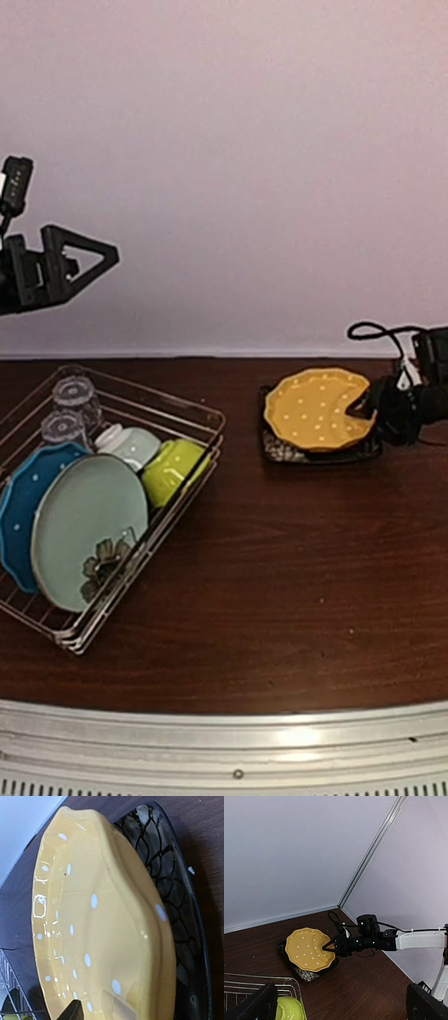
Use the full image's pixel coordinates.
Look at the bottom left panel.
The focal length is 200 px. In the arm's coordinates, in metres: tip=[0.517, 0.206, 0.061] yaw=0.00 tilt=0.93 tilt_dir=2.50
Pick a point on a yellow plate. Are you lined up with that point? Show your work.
Yellow plate: pixel (99, 918)
Going straight down, the gripper lands at: (170, 988)
Error right in the picture ≈ -0.022 m
Error up in the picture ≈ 0.049 m
Picture right, in the arm's axes = (cos(yaw), sin(yaw)) = (cos(0.00), sin(0.00)) = (1.000, 0.000)
Picture up, in the arm's axes = (-sin(yaw), cos(yaw)) = (0.000, 1.000)
Move = error right · picture right + error up · picture up = -0.022 · (1.000, 0.000) + 0.049 · (0.000, 1.000) = (-0.022, 0.049) m
New position = tip + move = (0.517, 0.206) + (-0.022, 0.049) = (0.495, 0.255) m
Length of the move = √((-0.022)² + 0.049²) = 0.054 m
Lined up (within 0.02 m)? 0.054 ≥ 0.02, so no
